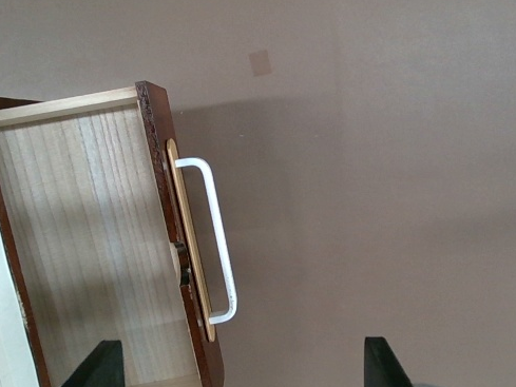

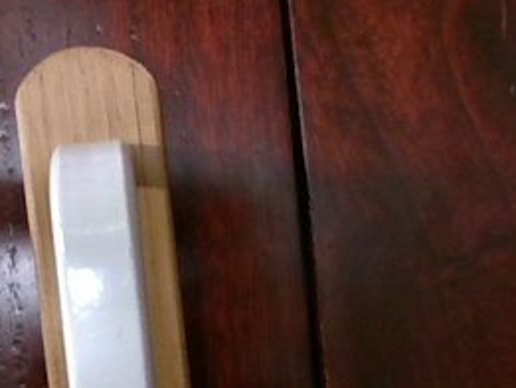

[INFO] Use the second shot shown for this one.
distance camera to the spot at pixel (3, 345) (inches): 6.1
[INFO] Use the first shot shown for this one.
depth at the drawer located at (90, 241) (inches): 15.9
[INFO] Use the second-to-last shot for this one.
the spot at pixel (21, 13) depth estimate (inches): 20.2
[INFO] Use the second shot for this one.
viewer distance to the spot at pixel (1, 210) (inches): 6.1
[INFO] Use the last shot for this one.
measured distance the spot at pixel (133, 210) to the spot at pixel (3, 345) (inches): 2.0
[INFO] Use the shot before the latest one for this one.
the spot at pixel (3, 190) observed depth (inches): 14.6
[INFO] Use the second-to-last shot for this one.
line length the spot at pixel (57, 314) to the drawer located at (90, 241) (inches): 3.2
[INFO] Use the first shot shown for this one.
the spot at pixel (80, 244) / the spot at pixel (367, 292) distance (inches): 14.6
